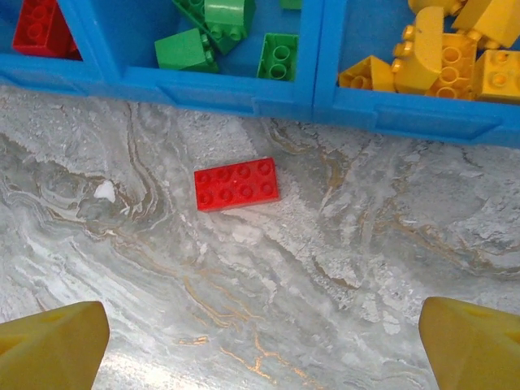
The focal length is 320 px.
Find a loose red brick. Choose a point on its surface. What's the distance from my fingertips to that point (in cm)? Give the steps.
Where the fingertips would meet: at (264, 315), depth ≈ 9.3 cm
Loose red brick: at (236, 184), depth ≈ 24.4 cm
Forward = object depth − fingertip depth = 24.4 − 9.3 = 15.1 cm
Right of the fingertips ≈ -2.0 cm
Down from the fingertips ≈ -4.4 cm
Distance = √(forward² + right² + down²) = √(15.1² + (-2.0)² + (-4.4)²) = 15.9 cm
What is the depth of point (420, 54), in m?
0.210
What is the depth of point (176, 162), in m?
0.275
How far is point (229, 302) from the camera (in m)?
0.247
